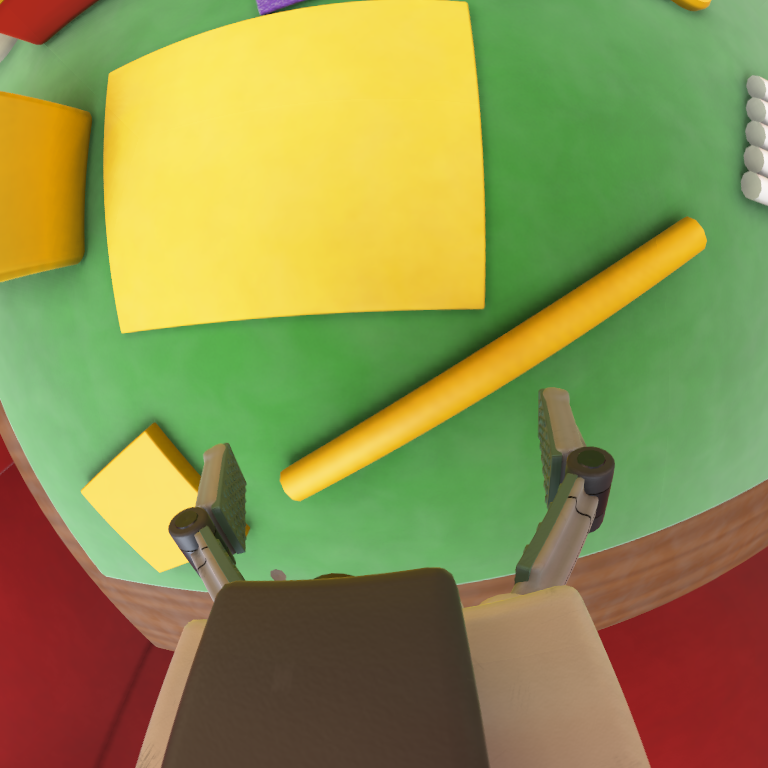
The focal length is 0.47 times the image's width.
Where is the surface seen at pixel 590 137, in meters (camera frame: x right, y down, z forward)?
(0.138, -0.165, 0.176)

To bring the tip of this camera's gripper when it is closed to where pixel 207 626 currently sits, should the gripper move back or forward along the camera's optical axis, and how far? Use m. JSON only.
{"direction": "back", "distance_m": 0.123}

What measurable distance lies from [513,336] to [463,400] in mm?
50

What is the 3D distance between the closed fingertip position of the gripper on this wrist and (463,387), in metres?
0.081

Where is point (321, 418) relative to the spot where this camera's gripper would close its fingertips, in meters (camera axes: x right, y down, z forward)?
(-0.045, 0.000, 0.101)

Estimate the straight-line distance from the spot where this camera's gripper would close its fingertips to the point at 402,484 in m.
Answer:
0.135

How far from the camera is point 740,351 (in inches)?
8.90

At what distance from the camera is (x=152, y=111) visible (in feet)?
0.546

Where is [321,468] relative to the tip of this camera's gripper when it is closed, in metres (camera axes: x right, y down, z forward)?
(-0.043, 0.033, 0.086)

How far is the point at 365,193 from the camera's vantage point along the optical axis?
0.195 metres

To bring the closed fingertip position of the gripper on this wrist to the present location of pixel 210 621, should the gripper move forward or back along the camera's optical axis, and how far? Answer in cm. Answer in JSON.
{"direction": "back", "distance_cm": 12.2}

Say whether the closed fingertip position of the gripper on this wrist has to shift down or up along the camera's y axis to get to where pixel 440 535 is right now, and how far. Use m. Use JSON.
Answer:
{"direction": "down", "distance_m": 0.109}

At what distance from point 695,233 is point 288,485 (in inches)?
13.58

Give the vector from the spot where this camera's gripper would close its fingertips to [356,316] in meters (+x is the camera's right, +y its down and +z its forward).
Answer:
(-0.017, -0.068, 0.073)

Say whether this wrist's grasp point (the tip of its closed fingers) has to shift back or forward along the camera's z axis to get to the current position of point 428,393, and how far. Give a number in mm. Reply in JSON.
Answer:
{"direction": "forward", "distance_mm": 68}

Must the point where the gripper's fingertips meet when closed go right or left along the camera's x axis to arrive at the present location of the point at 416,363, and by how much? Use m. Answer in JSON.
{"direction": "right", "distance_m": 0.022}

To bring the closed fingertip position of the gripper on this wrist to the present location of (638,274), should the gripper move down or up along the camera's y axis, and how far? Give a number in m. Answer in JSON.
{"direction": "up", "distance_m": 0.095}

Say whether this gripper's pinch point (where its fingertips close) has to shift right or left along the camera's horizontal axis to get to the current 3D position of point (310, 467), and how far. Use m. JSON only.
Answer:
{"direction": "left", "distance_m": 0.051}

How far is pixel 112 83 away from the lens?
15.2cm
